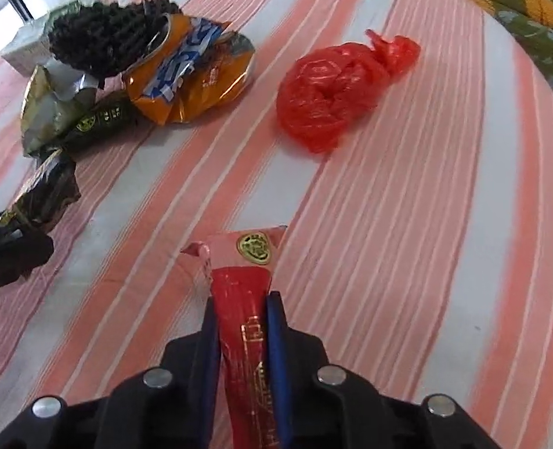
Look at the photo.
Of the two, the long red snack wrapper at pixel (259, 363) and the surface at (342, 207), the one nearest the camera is the long red snack wrapper at pixel (259, 363).
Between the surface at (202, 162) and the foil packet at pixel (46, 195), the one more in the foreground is the foil packet at pixel (46, 195).
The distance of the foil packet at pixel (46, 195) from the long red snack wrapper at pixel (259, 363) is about twelve centimetres.
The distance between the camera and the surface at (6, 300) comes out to seventeen centimetres.
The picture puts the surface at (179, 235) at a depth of eighteen centimetres.
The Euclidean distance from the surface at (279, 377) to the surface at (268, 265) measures five centimetres.
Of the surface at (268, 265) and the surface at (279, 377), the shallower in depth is the surface at (279, 377).
